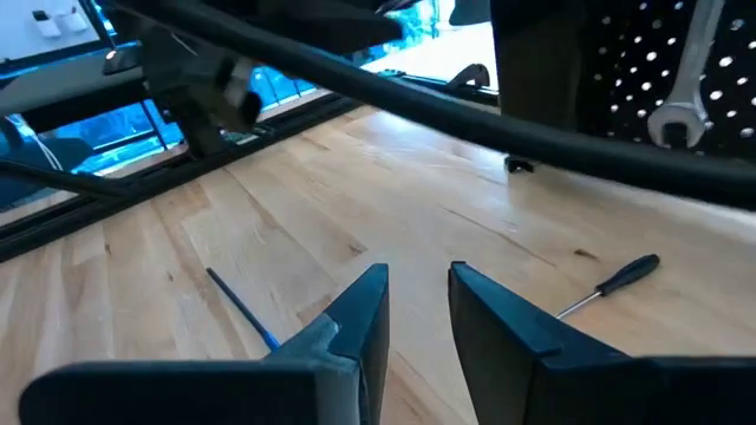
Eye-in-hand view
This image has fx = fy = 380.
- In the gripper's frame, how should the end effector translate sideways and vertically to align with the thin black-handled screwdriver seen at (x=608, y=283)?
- 146 millimeters right, 85 millimeters down
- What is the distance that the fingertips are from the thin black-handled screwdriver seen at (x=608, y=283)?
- 218 millimeters
